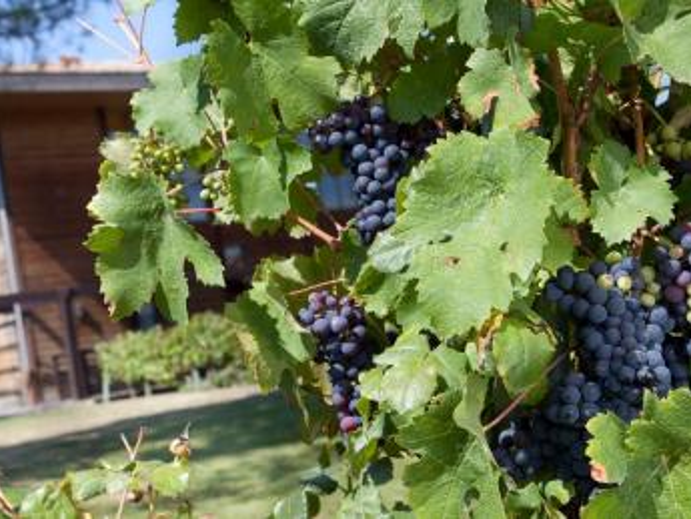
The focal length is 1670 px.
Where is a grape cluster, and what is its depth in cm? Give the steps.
Location: (599, 367)
Endpoints: (527, 477), (641, 267)
Span in pixels = √((641 - 527)² + (477 - 267)²) = 239 px
Actual span ≈ 20.4 cm
Distance = focal length × actual span / span in pixels = 1670 × 20.4 / 239 = 142.5 cm
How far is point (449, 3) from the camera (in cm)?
141.6
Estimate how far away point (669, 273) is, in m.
1.44
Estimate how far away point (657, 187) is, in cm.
142.6
